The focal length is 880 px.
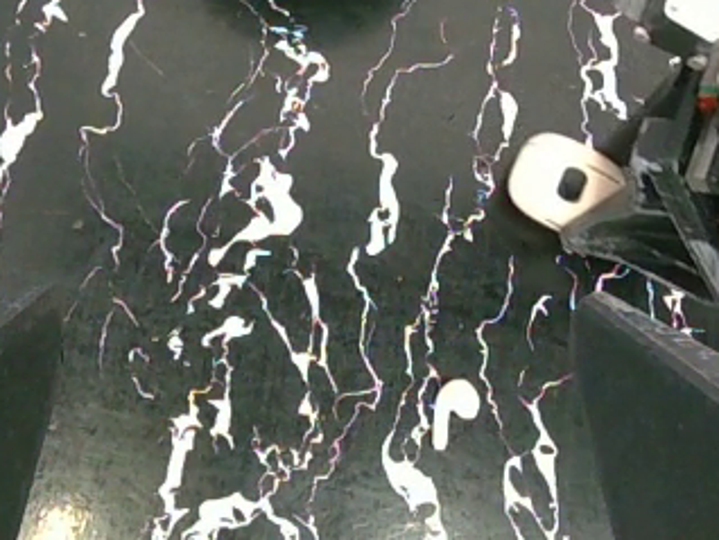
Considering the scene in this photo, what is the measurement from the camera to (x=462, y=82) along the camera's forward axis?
17.75 inches

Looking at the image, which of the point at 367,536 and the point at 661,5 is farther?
the point at 367,536

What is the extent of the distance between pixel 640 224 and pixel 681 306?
86 mm

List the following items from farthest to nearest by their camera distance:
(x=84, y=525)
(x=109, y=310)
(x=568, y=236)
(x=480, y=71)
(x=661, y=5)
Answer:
1. (x=480, y=71)
2. (x=568, y=236)
3. (x=109, y=310)
4. (x=84, y=525)
5. (x=661, y=5)

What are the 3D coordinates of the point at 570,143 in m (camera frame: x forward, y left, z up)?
(0.426, -0.102, 0.062)

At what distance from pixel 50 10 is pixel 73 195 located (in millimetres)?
101

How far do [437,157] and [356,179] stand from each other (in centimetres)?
4.3

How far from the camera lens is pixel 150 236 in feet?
1.325

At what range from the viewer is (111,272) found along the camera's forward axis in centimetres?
39.7

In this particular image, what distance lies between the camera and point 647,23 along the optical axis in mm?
277

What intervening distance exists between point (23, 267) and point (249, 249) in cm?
10.2

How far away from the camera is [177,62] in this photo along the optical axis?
1.409ft

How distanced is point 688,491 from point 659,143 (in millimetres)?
222

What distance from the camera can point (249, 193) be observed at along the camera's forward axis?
1.367ft

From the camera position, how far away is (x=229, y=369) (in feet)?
1.292

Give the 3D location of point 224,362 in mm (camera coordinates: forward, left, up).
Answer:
(394, 60, -41)

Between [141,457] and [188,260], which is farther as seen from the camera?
[188,260]

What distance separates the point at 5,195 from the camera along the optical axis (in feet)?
1.306

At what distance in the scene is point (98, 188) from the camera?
0.406m

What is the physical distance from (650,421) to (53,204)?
1.108 ft

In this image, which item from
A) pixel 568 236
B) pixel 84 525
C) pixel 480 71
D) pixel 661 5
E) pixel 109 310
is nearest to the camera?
pixel 661 5

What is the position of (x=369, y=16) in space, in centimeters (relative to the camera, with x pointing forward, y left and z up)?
(45.3, -0.5, 13.3)

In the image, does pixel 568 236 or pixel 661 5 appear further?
pixel 568 236
